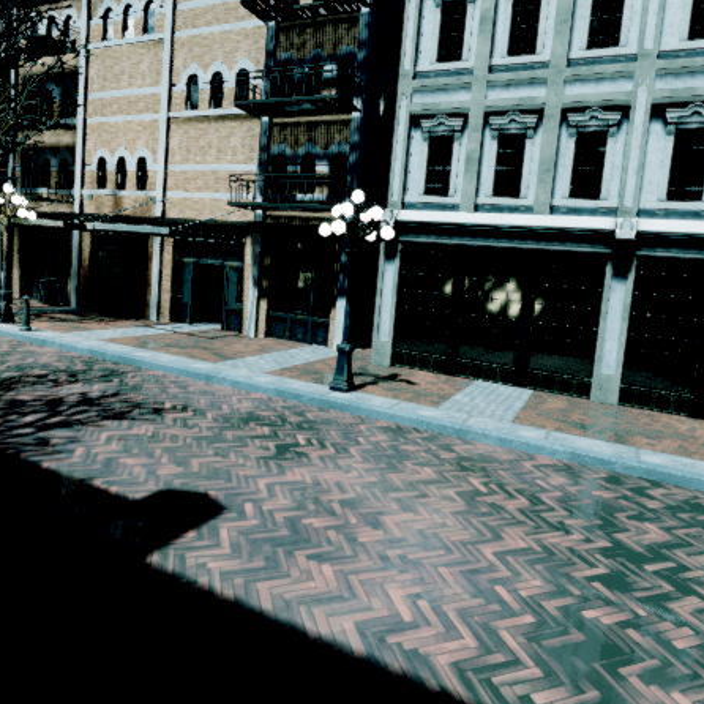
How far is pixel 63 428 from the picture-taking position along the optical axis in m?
6.94

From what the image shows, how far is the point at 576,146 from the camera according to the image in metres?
10.00

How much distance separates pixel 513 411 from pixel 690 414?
3.67 metres

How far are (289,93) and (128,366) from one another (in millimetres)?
8942

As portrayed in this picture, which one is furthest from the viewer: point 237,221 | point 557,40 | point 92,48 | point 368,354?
point 92,48

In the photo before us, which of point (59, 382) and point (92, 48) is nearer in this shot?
point (59, 382)

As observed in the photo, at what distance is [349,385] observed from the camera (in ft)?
31.1

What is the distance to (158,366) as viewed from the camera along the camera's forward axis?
34.7 ft

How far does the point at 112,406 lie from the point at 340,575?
5.35 m

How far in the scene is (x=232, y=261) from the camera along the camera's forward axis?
1578cm

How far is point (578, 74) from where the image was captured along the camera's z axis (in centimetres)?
967

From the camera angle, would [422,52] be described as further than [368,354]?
No

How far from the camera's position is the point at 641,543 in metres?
4.97

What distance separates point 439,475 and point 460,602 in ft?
7.84

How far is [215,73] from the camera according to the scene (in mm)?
15163

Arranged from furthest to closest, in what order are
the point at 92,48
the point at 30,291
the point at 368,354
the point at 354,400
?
the point at 30,291, the point at 92,48, the point at 368,354, the point at 354,400

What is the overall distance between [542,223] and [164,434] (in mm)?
8083

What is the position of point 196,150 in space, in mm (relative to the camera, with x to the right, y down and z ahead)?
(-4867, -6360, 15722)

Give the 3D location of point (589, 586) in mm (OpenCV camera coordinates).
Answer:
(1963, 1917, 4221)

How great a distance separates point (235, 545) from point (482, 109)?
1002 cm

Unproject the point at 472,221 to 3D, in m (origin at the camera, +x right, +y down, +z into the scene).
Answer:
(2.66, -2.86, 10.74)

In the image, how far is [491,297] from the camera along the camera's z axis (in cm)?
1114

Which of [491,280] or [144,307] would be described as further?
[144,307]
